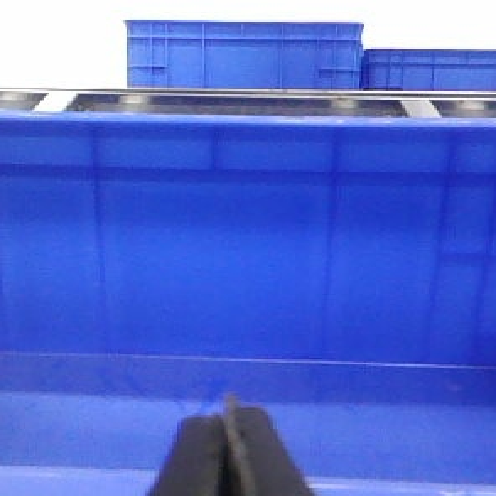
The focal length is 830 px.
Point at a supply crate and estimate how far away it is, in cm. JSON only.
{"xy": [171, 54], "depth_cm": 151.5}
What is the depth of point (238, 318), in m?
0.517
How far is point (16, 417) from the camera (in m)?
0.477
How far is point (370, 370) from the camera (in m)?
0.521
